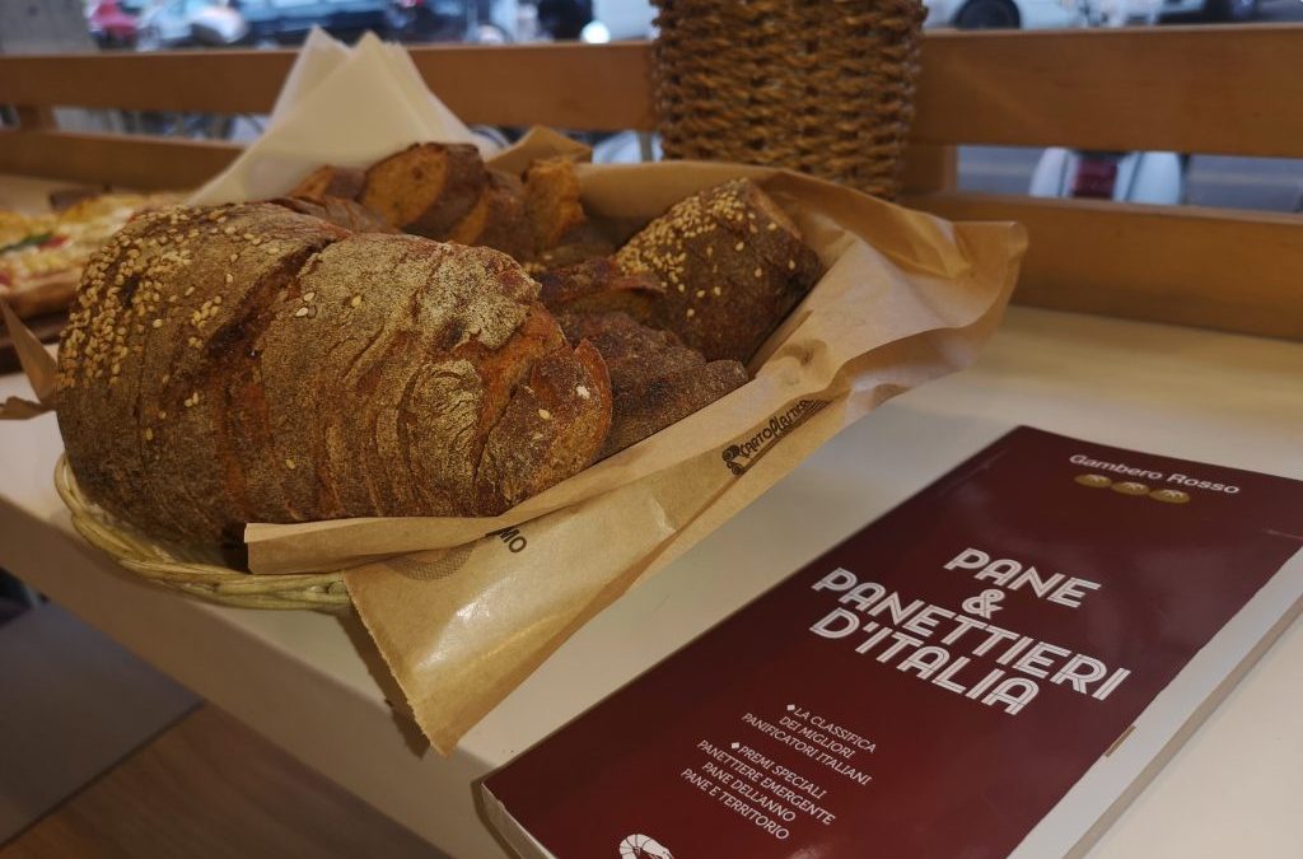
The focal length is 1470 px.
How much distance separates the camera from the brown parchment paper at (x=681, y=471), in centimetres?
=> I'd say 55.2 cm.
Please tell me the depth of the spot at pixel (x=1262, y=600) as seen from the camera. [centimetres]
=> 53.0 cm.
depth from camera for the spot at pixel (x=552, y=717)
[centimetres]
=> The depth is 52.6 cm.
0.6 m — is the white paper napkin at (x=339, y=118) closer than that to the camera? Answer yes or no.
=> no
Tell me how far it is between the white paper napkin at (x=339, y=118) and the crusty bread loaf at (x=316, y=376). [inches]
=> Roughly 13.8 in in a straight line.
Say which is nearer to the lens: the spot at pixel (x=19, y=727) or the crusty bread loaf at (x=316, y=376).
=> The crusty bread loaf at (x=316, y=376) sits closer.
